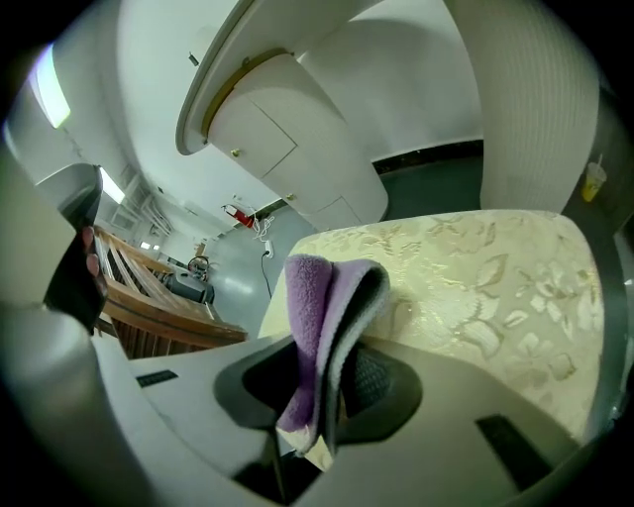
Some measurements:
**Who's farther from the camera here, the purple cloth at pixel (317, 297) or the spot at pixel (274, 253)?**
spot at pixel (274, 253)

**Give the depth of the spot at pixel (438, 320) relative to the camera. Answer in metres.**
0.073

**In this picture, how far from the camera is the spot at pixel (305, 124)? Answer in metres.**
0.314

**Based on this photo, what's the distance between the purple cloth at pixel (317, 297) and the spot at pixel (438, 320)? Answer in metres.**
0.076

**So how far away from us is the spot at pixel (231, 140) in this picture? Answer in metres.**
0.313

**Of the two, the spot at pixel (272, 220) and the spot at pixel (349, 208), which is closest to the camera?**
spot at pixel (349, 208)

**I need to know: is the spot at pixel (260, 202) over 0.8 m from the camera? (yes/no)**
yes

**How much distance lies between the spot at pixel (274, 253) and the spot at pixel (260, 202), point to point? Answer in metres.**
0.749

